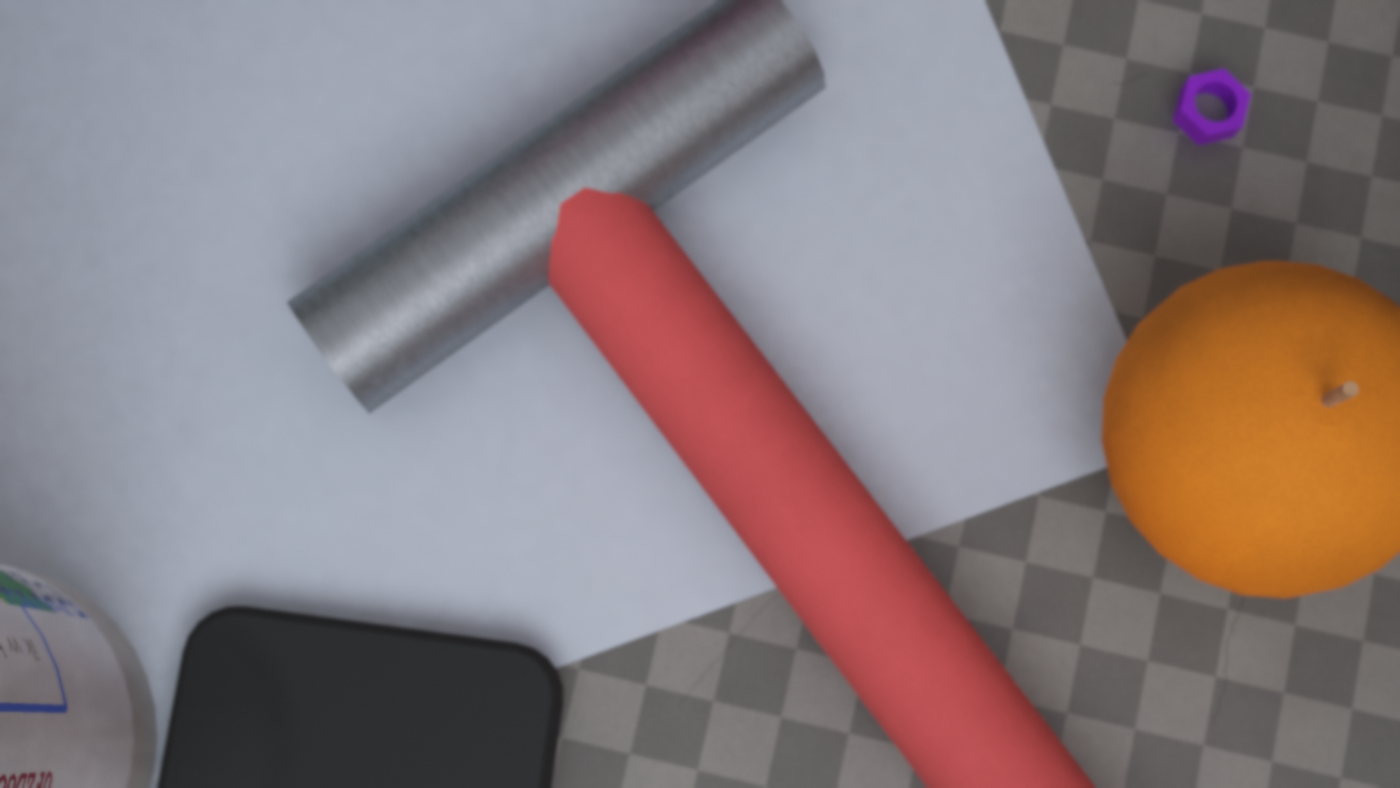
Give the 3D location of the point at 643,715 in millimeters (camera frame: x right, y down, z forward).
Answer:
(-11, 62, 338)

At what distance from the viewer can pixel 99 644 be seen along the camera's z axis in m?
0.32

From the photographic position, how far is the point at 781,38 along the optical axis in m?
0.34

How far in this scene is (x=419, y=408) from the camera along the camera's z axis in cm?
34.9

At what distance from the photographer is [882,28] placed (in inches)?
14.33

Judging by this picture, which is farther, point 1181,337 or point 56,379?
point 56,379

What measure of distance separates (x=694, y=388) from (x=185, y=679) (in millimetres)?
111

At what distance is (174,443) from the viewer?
347mm

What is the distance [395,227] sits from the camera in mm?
335

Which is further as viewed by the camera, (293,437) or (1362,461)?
(293,437)

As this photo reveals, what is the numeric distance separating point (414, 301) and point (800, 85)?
8.6cm

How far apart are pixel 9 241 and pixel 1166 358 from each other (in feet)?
0.75

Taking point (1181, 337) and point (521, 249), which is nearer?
point (1181, 337)

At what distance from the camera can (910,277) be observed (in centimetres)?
35.4

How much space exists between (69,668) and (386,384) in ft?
0.25

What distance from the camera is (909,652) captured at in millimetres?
315

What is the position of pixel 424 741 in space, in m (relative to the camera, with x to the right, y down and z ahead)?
(-0.052, 0.065, 0.328)

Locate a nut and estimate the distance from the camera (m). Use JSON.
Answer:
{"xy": [1220, 89], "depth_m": 0.358}
